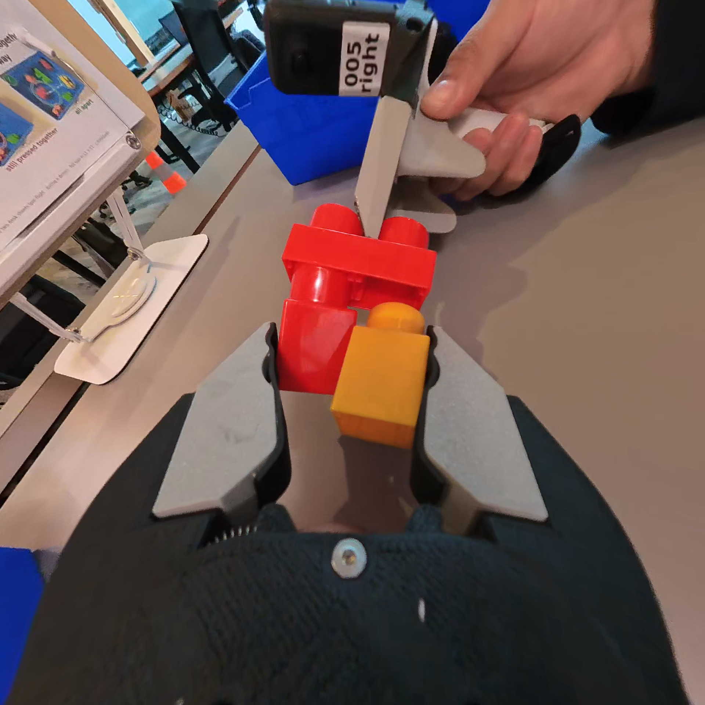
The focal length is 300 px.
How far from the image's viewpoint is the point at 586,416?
0.135m

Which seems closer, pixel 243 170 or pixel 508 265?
pixel 508 265

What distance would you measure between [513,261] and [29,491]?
457 millimetres

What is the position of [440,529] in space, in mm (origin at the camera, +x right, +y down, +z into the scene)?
(17, 34, 57)

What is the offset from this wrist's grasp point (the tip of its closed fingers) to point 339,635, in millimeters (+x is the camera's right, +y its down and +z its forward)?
(-2, 55, -111)

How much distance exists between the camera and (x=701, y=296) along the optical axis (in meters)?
0.140

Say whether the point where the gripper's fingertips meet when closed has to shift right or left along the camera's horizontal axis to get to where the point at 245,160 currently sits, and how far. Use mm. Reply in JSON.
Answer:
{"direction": "left", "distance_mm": 182}

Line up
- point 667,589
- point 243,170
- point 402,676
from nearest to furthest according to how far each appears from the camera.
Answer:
point 402,676 < point 667,589 < point 243,170

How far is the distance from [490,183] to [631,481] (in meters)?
0.176

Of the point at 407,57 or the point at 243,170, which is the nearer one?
the point at 407,57

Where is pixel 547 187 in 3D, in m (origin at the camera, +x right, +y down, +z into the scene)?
(0.139, -0.117, 0.211)

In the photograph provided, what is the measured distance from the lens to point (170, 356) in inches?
11.63

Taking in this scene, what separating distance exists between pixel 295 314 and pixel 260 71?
38.9cm

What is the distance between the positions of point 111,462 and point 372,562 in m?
0.296

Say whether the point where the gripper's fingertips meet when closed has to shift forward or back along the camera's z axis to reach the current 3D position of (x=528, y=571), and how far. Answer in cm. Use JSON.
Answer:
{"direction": "back", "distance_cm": 10.4}

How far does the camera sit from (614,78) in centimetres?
17.0

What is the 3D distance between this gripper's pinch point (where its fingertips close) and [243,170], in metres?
0.469

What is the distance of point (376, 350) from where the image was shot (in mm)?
113

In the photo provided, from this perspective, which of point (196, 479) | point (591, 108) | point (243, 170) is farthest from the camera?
point (243, 170)

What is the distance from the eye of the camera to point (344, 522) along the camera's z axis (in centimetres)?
15.4

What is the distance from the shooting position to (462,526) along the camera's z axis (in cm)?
6.6

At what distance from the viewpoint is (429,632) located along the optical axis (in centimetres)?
4.2

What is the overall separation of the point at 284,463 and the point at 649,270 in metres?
0.204

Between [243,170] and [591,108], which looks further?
[243,170]

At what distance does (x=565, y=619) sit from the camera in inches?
1.70

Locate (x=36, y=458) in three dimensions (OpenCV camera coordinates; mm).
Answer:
(-334, 112, 313)

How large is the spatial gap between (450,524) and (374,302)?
0.319ft
